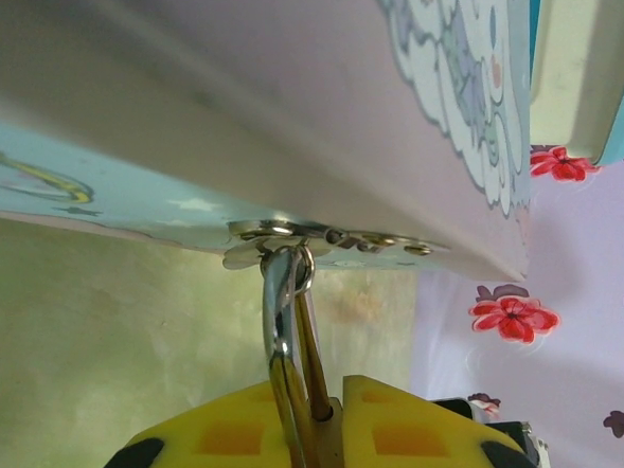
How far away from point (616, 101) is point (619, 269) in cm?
44.7

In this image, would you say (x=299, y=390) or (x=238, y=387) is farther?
(x=238, y=387)

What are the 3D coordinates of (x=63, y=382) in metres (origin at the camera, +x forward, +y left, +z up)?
(0.097, 0.058, -0.035)

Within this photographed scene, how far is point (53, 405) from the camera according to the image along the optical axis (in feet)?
0.309

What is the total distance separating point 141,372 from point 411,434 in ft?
0.269

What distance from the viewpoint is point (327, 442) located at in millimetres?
70

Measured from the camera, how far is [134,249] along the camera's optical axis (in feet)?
0.381

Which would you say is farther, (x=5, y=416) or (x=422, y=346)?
(x=422, y=346)

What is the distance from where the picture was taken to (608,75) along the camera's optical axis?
243 mm

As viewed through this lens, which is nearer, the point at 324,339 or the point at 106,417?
the point at 106,417

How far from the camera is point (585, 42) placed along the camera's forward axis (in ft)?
0.771

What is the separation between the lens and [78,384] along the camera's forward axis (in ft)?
0.329

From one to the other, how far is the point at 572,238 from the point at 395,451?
682 millimetres

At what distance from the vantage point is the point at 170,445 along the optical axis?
0.203 ft

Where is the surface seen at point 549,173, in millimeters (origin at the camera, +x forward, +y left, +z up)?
(683, -394, 101)

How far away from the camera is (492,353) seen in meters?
0.600

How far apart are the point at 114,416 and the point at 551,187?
0.727 m

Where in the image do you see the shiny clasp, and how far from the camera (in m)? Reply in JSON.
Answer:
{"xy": [326, 238], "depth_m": 0.066}
